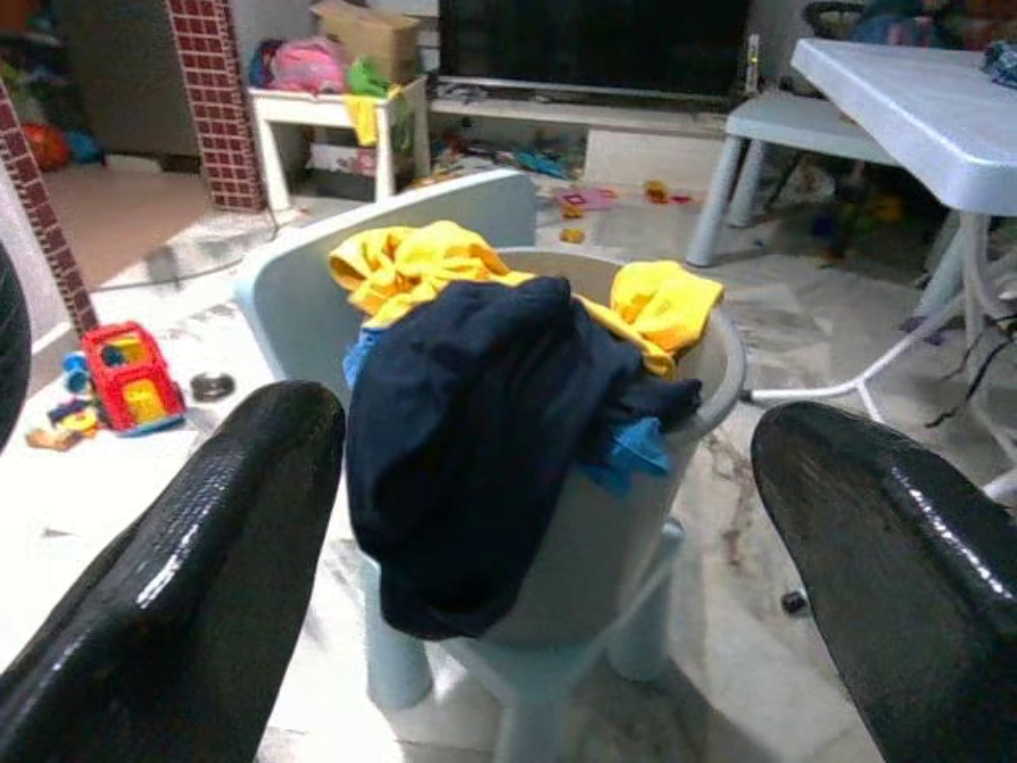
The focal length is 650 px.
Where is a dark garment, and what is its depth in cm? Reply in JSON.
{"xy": [482, 393], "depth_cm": 37.8}
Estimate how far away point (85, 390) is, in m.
1.306
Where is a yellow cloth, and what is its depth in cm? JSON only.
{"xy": [393, 269], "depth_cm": 53.3}
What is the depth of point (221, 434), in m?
0.077
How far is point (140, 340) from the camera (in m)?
1.321
